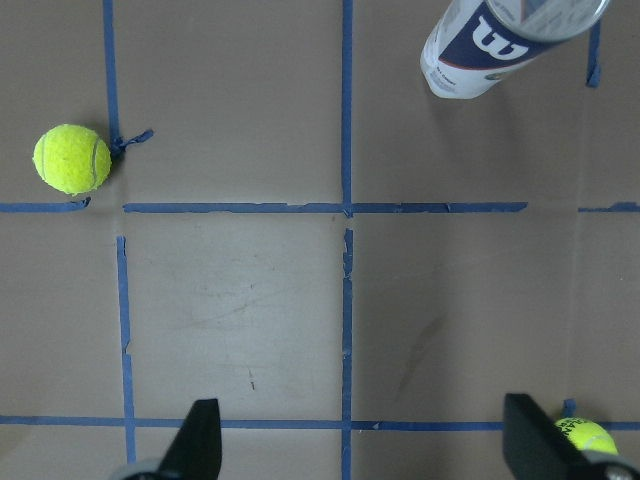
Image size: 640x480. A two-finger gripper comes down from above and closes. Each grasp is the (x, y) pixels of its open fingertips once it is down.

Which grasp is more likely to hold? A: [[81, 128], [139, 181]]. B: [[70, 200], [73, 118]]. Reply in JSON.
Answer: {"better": "B", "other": "finger_hits_object"}

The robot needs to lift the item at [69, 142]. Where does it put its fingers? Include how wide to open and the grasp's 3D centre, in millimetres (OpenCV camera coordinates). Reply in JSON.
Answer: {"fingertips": [[76, 204], [79, 115]], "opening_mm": 87, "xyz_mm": [-241, -77, 452]}

